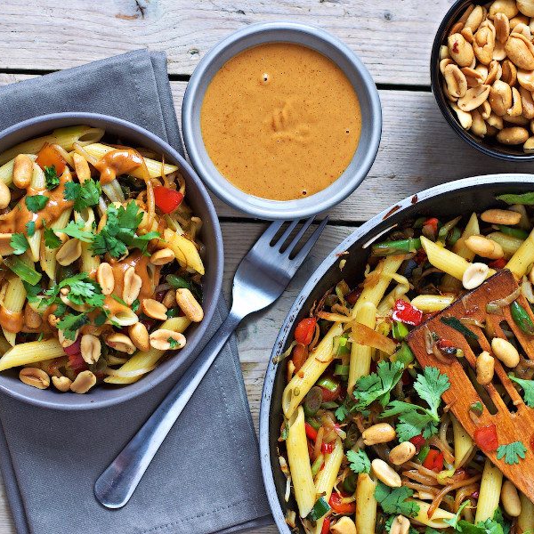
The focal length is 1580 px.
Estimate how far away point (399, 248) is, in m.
0.880
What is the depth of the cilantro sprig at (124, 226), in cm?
82.6
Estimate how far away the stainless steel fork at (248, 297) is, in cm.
90.6
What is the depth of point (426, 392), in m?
0.865
